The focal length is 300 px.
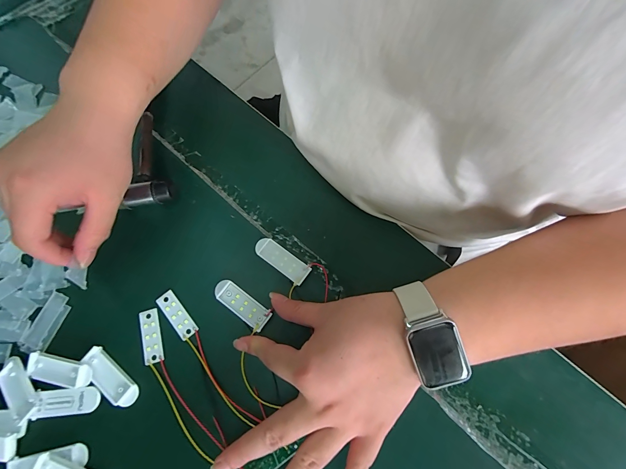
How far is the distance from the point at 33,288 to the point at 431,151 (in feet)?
1.21

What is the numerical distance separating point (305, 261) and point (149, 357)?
0.16m

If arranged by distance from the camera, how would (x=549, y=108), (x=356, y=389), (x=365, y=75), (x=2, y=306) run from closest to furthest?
(x=549, y=108) < (x=356, y=389) < (x=365, y=75) < (x=2, y=306)

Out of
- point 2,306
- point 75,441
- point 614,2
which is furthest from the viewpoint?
point 2,306

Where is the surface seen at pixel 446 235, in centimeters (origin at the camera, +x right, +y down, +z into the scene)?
(13.2, 0.1, 29.7)

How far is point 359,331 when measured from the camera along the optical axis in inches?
7.92

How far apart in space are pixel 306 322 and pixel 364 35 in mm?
214

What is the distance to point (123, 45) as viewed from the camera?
0.25 m

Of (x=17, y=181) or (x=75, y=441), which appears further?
(x=75, y=441)

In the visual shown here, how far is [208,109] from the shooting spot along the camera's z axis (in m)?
0.35

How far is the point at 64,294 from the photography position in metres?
0.28

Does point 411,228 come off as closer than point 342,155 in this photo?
No

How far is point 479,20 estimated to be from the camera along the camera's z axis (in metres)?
0.15

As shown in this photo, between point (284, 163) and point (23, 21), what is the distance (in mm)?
416

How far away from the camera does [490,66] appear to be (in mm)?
150

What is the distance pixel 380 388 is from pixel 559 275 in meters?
0.13

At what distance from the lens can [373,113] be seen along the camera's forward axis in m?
0.23

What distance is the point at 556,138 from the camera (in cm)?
14.9

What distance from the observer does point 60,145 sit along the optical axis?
0.21m

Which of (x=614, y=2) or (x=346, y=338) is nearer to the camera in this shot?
(x=614, y=2)

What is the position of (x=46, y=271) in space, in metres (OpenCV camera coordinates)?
(-0.252, 0.035, 0.284)

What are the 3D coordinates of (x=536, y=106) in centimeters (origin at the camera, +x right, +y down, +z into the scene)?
(10.9, -6.2, 14.6)

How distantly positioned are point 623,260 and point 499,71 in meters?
0.14
